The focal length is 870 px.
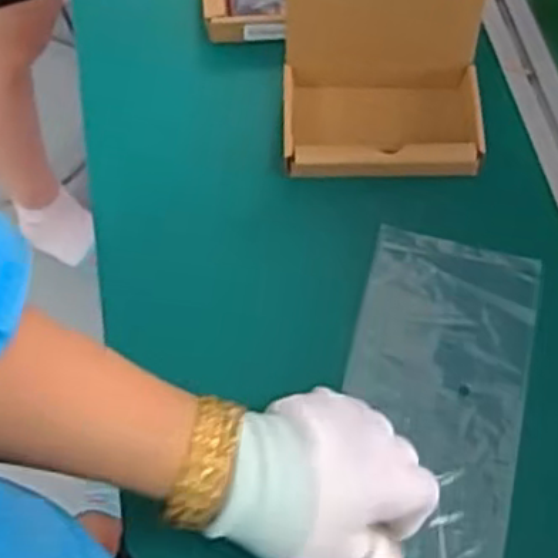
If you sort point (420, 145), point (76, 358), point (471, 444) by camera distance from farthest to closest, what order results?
point (420, 145) > point (471, 444) > point (76, 358)

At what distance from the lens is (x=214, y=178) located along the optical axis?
603 millimetres

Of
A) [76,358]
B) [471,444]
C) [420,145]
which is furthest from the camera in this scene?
[420,145]

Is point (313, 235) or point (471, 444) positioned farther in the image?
point (313, 235)

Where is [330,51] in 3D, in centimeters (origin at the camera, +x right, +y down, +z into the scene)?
(3.6, -15.9, 59.5)

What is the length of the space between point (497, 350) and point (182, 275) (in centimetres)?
20.6

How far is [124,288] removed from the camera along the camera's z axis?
1.901 feet

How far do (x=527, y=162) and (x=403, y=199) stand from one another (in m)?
0.097

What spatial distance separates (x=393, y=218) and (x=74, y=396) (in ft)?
0.865

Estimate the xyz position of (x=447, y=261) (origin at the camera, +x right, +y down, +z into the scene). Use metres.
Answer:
(0.111, -0.012, 0.566)

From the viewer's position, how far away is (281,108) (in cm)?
61.7

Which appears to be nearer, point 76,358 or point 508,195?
point 76,358

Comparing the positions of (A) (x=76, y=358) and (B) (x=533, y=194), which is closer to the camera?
(A) (x=76, y=358)

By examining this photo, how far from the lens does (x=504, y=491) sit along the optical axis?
1.658 ft

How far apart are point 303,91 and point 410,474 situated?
294 millimetres

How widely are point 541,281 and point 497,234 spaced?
44 millimetres

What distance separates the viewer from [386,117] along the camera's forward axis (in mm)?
594

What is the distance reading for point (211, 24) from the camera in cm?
62.6

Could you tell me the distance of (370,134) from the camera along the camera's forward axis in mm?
579

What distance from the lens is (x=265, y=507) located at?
42.4cm

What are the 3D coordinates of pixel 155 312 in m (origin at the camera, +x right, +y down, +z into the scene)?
(-0.076, 0.020, 0.572)

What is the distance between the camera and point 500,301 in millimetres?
551

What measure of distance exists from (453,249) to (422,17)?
0.157 m
